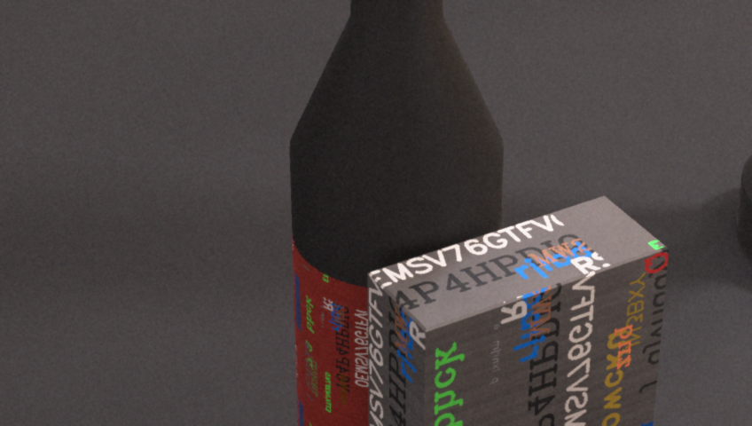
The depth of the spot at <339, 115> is 71.8 cm.
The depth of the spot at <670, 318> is 97.5 cm.
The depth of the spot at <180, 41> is 120.0 cm.
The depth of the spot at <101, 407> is 92.2 cm.
